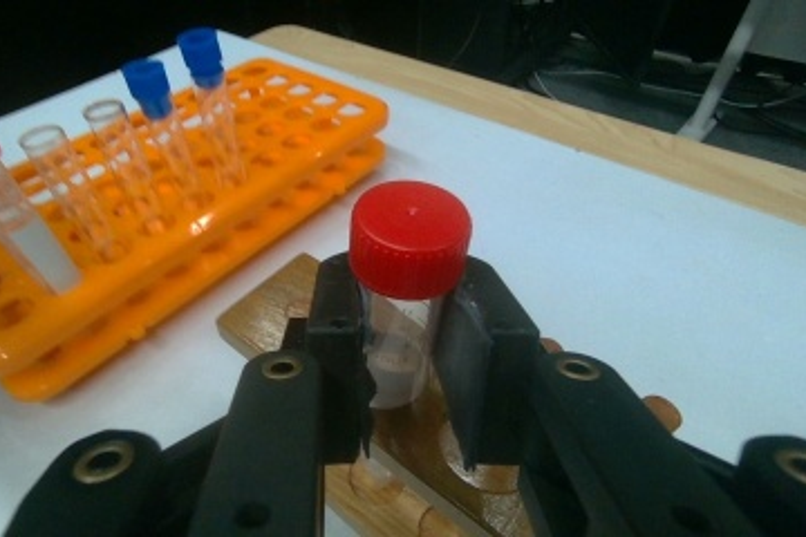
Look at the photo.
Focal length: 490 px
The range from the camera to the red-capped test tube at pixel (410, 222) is 0.07 m.
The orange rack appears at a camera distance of 0.18 m.
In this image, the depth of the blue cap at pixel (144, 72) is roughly 0.19 m.
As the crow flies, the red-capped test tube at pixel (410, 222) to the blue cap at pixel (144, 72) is 0.16 m.
